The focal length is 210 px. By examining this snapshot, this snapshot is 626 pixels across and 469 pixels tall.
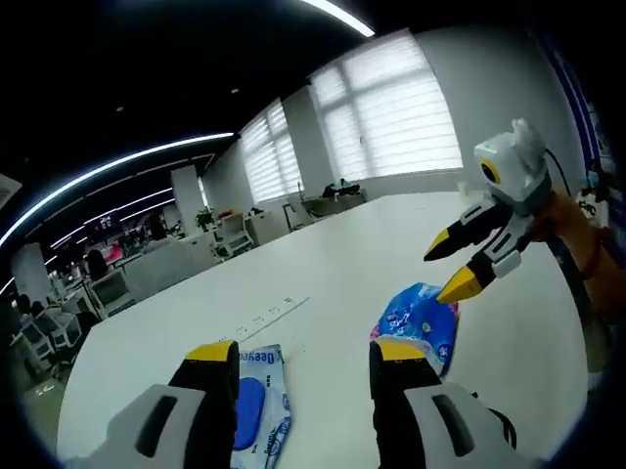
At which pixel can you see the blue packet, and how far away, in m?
[419,324], 0.212 m

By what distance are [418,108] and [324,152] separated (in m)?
1.497

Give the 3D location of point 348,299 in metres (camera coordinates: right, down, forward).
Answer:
(0.076, 0.102, 0.400)

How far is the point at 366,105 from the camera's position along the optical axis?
2.002m

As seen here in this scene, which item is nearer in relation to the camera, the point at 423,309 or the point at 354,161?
the point at 423,309

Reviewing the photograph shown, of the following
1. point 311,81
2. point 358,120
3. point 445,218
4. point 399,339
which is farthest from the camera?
point 311,81

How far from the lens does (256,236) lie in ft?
11.097

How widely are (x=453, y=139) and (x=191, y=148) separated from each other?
5.399 meters

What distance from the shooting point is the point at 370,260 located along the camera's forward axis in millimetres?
555

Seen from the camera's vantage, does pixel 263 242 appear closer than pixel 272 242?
No

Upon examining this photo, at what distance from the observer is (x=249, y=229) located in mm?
3417

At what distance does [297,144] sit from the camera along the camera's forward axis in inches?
121.46

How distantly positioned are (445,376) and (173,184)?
6532mm

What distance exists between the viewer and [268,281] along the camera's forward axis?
1.907ft

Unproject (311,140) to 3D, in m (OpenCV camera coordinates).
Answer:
(0.020, -1.639, 2.854)

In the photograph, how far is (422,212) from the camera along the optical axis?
0.931 meters

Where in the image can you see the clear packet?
(257,405)

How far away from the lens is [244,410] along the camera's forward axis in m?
0.179

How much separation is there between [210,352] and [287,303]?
14.44 inches
